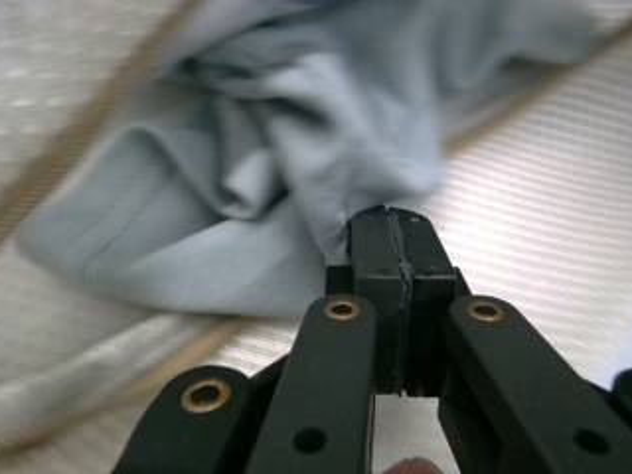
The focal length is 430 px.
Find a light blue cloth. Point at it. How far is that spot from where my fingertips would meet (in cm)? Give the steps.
Where the fingertips would meet: pixel (382, 244), depth: about 11.2 cm
Light blue cloth: pixel (237, 208), depth: about 11.9 cm
Forward = object depth - fingertip depth = 11.9 - 11.2 = 0.7 cm
Right of the fingertips: about -3.9 cm
Down from the fingertips: about -1.0 cm
Total distance = sqrt(forward^2 + right^2 + down^2) = sqrt(0.7^2 + (-3.9)^2 + (-1.0)^2) = 4.1 cm
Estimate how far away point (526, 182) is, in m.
0.142
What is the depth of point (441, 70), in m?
0.129
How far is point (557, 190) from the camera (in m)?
0.142
